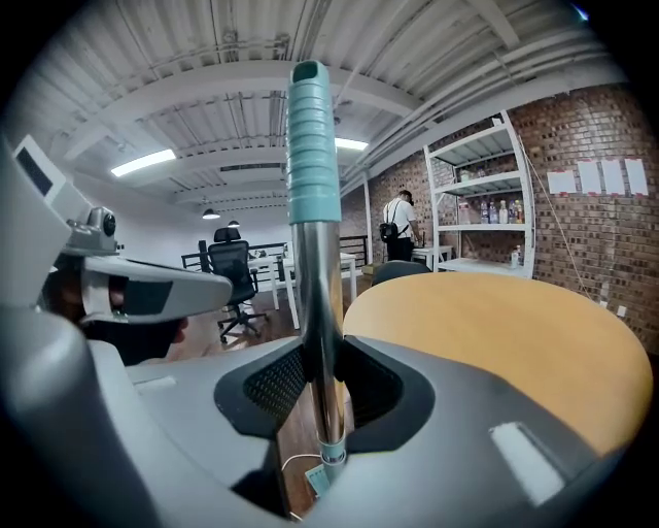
the spot at pixel column 453, row 336 distance from the ribbed teal grip at pixel column 311, row 155	1.5 ft
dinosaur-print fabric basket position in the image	not in the image
